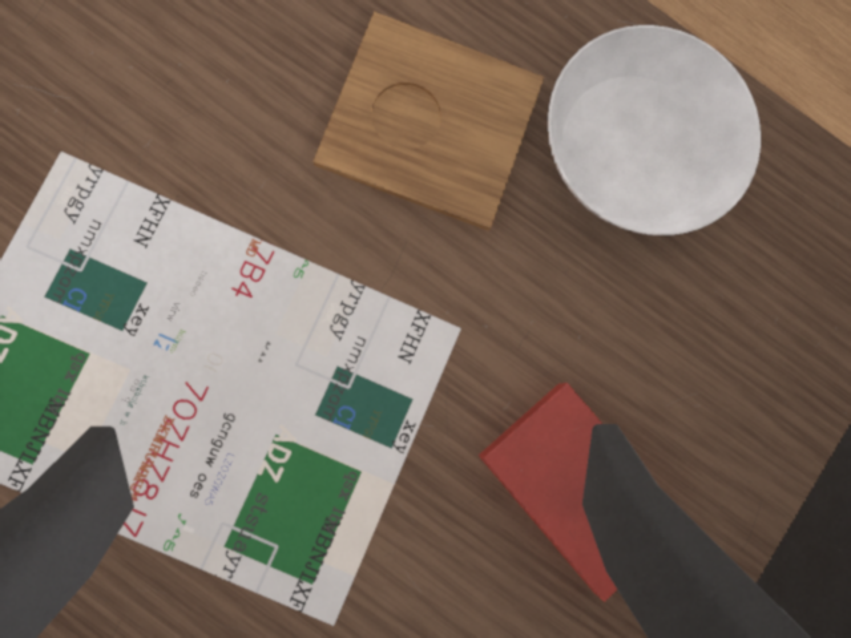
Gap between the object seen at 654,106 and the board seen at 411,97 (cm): 1.7
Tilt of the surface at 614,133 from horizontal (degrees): 0
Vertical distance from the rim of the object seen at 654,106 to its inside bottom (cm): 3.3
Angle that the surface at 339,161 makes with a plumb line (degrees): 89
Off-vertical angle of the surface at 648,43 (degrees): 26
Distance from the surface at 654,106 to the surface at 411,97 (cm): 18.0
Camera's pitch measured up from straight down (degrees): 8
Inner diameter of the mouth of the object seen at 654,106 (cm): 14.5
